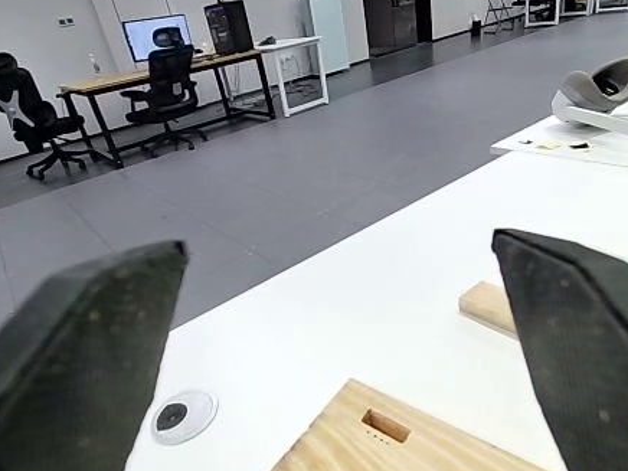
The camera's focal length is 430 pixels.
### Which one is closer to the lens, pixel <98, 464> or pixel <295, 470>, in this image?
pixel <98, 464>

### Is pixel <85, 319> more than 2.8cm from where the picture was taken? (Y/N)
Y

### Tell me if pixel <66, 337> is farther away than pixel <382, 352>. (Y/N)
N

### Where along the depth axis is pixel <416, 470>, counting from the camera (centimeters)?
about 22.7cm

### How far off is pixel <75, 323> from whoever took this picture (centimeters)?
about 6.1cm

